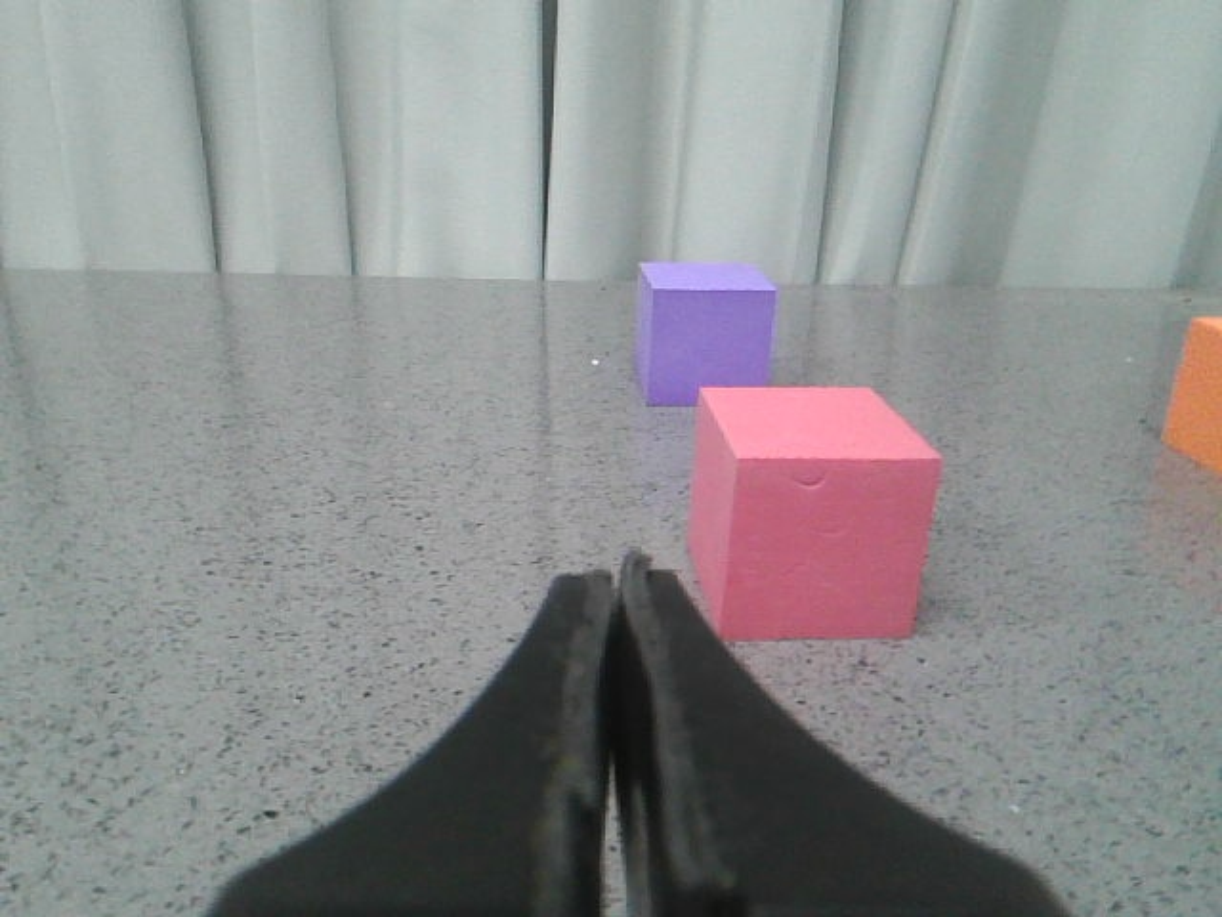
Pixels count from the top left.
Tracing a straight line with your finger from the orange block at (1194,415) toward the purple cube at (707,316), do you move right or left? Answer: left
Using pixel coordinates with the origin at the top-left corner, does the orange block at (1194,415) have a smaller x value than the pink-red block at (812,478)? Answer: no
For a time-of-flight sensor at the lens, would the pink-red block at (812,478) or the purple cube at (707,316) return its echo later? Answer the pink-red block at (812,478) or the purple cube at (707,316). Answer: the purple cube
